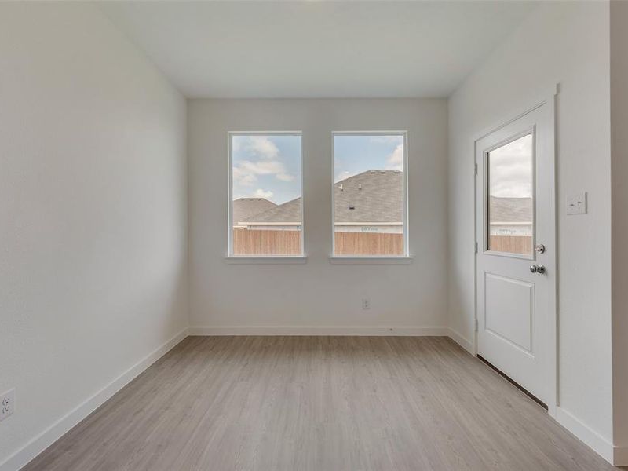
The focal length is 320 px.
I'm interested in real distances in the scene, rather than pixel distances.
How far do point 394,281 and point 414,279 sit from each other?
8.9 inches

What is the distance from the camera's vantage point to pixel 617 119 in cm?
156

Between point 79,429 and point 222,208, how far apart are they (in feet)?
7.58

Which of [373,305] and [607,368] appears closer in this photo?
[607,368]

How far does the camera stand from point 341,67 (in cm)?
292

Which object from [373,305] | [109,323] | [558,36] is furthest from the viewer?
[373,305]

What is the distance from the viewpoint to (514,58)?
2382mm

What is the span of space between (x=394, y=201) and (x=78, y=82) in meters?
3.01

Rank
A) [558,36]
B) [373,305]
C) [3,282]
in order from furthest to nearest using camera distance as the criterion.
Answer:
[373,305] > [558,36] > [3,282]

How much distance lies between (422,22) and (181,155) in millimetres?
2666

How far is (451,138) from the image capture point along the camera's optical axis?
11.4 ft

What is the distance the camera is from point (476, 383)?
2.46 metres

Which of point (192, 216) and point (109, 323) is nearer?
point (109, 323)

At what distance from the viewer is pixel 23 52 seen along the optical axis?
169 cm

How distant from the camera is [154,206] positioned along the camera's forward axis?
2.97 meters

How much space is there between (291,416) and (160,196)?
2273 millimetres

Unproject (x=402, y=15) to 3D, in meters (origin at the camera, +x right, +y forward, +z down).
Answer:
(0.63, 2.24, -1.56)

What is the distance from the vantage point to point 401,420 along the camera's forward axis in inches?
78.4

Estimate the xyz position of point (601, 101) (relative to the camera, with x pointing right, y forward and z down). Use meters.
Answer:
(1.50, 1.61, -0.70)

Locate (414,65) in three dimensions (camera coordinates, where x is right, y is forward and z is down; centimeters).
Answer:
(92, 290, -156)

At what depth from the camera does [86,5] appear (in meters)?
2.12

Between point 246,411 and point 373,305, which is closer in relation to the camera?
point 246,411

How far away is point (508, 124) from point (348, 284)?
7.12ft
